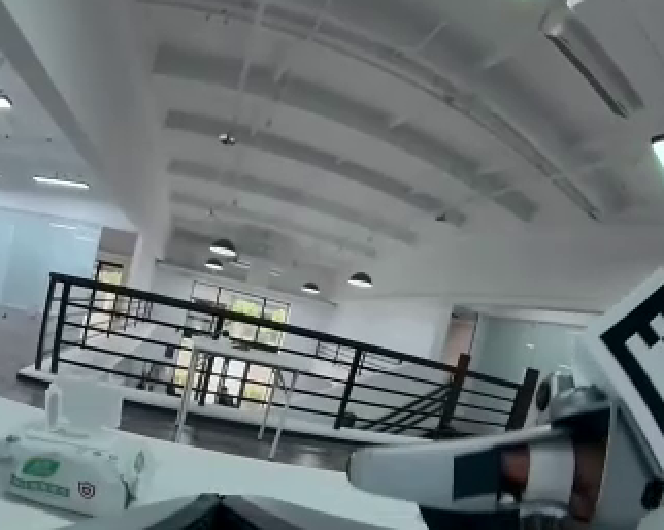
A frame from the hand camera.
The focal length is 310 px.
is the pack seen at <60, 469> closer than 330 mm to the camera Yep.
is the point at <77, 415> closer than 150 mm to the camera Nope.
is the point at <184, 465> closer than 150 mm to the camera Nope.
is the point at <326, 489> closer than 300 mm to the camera Nope.
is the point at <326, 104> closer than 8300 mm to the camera Yep.
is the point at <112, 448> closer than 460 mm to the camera Yep.
